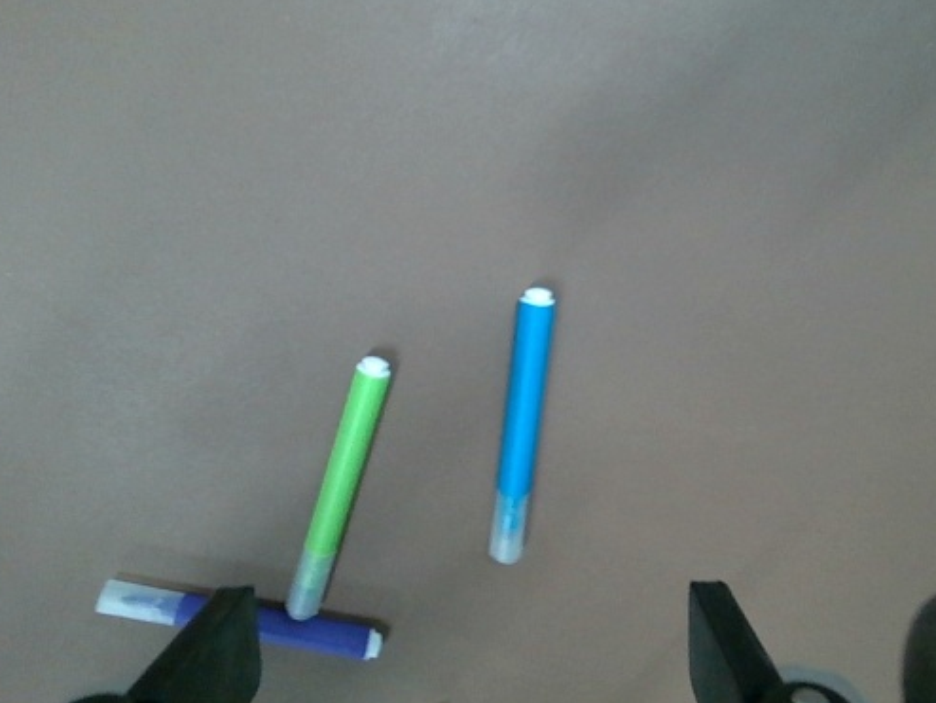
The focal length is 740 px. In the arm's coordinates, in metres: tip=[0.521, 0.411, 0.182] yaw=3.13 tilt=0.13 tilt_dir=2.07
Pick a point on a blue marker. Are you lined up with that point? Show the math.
Blue marker: at (522, 423)
Where the gripper would land: (469, 371)
Offset right in the picture: about 0.023 m
Offset up in the picture: about -0.023 m
Picture right, in the arm's axes = (cos(yaw), sin(yaw)) = (cos(3.13), sin(3.13)) = (-1.000, 0.012)
Picture up, in the arm's axes = (-sin(yaw), cos(yaw)) = (-0.012, -1.000)
Move = offset right * picture right + offset up * picture up = 0.023 * (-1.000, 0.012) + (-0.023) * (-0.012, -1.000) = (-0.023, 0.023) m
Goal = tip + move = (0.521, 0.411) + (-0.023, 0.023) = (0.498, 0.434) m
Distance to move = sqrt((-0.023)^2 + 0.023^2) = 0.033 m
Lined up (within 0.02 m)? 0.033 >= 0.02, so no
